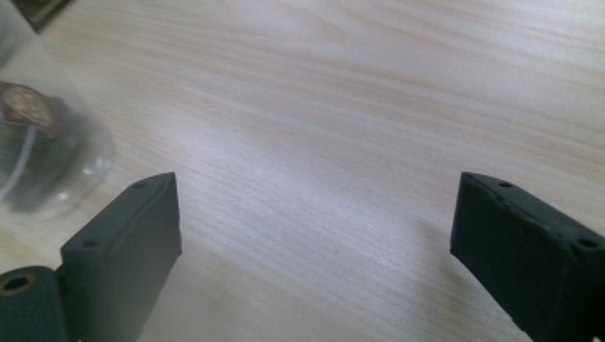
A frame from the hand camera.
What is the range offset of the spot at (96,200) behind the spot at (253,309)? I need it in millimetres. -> 21
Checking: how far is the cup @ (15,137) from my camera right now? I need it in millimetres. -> 119
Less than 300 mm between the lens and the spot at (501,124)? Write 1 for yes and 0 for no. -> 1
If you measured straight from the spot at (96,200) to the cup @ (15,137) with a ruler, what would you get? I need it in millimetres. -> 35
